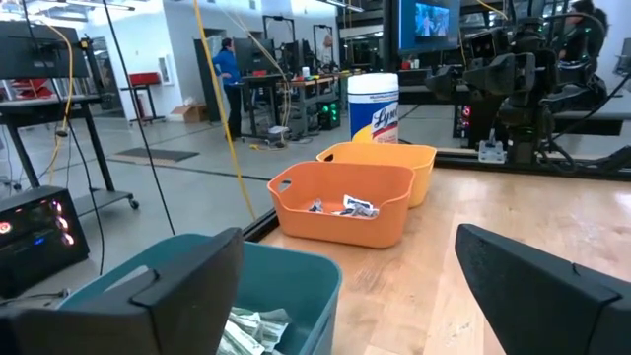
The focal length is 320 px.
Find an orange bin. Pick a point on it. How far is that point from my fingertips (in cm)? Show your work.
Where the fingertips would meet: pixel (347, 236), depth ≈ 11.0 cm
Orange bin: pixel (378, 183), depth ≈ 53.7 cm
Forward = object depth - fingertip depth = 53.7 - 11.0 = 42.7 cm
Right of the fingertips ≈ 9.0 cm
Down from the fingertips ≈ -1.4 cm
Total distance = sqrt(forward^2 + right^2 + down^2) = sqrt(42.7^2 + 9.0^2 + (-1.4)^2) = 43.7 cm
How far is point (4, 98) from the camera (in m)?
1.912
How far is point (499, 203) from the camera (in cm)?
52.4
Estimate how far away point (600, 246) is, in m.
0.396
